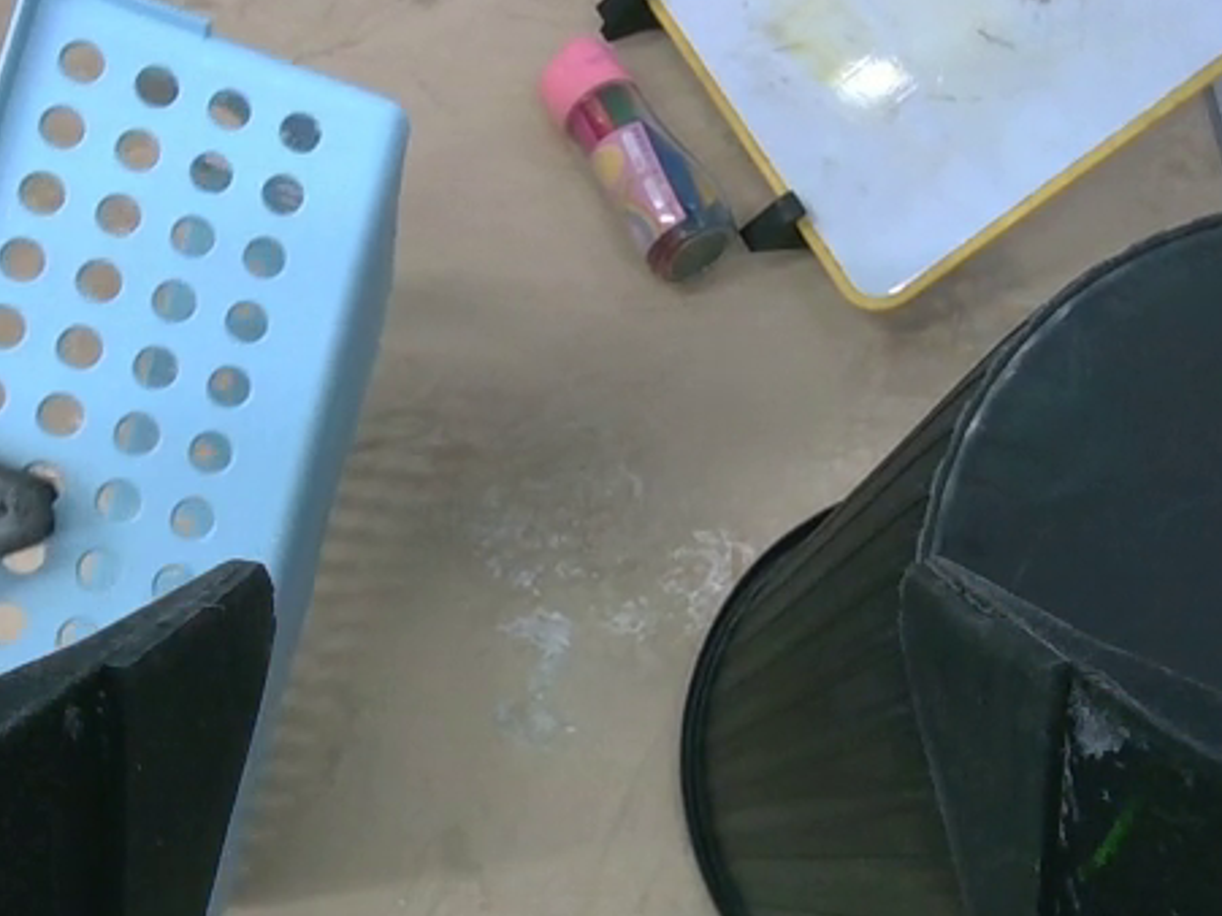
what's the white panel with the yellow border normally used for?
writing and drawing with markers
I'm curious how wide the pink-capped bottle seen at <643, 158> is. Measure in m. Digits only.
0.04
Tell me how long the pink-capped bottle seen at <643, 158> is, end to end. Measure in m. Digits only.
0.13
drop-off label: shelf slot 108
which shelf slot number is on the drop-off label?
The drop-off label says shelf slot 108.
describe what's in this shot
A wrist-camera view of a tan surface with a light blue perforated plastic bin, a small clear container with a pink lid, a yellow-edged whiteboard and a dark cylindrical mesh container between and around black gripper fingers.
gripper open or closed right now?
The gripper is open, with a wide gap between its two black fingers.
